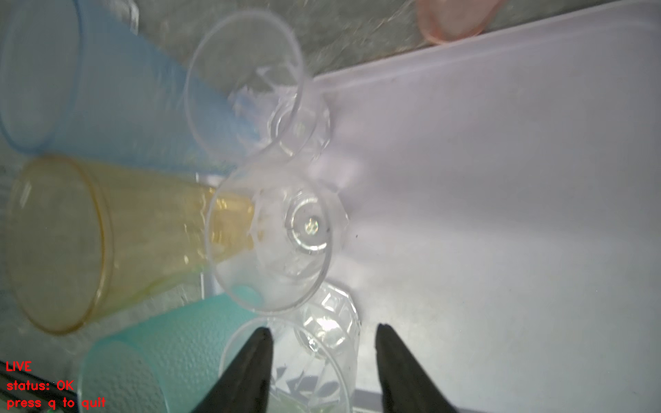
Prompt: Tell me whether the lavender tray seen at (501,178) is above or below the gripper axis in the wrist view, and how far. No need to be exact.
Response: Up 27 millimetres.

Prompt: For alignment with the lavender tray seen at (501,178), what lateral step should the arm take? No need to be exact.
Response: Right 135 millimetres.

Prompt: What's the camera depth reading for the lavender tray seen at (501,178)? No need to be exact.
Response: About 172 millimetres.

